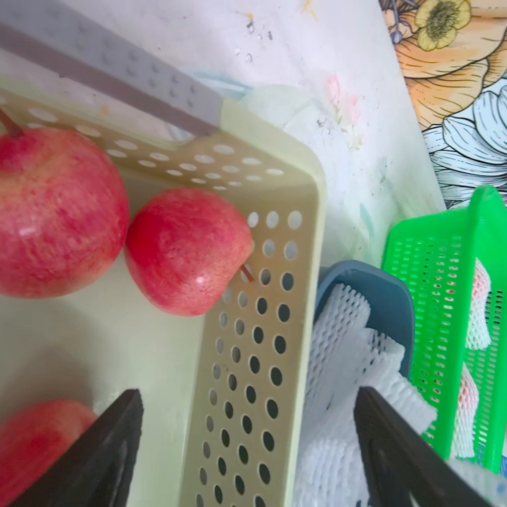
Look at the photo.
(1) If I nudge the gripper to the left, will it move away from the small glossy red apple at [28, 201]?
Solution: no
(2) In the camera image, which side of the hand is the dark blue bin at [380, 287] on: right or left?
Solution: right
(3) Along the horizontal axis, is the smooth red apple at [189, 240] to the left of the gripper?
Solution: yes
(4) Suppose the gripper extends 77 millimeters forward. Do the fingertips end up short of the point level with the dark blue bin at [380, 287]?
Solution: yes
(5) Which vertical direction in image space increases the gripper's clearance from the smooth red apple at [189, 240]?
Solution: down
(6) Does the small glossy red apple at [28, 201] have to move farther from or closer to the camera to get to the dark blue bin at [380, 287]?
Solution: farther
